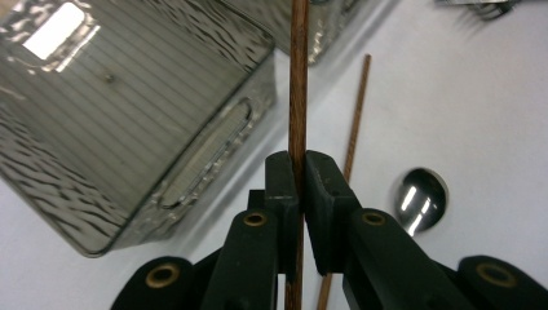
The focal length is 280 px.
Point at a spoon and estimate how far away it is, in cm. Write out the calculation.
Pixel: (421, 195)
Edges: (402, 182), (438, 219)
Apparent size = √((438 − 402)² + (219 − 182)²) = 52 px
Actual size ≈ 3.6 cm
Distance from the camera = focal length × actual size / apparent size = 280 × 3.6 / 52 = 19.4 cm
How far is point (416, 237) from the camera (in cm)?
20.5
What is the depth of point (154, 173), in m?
0.224
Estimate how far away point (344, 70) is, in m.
0.237
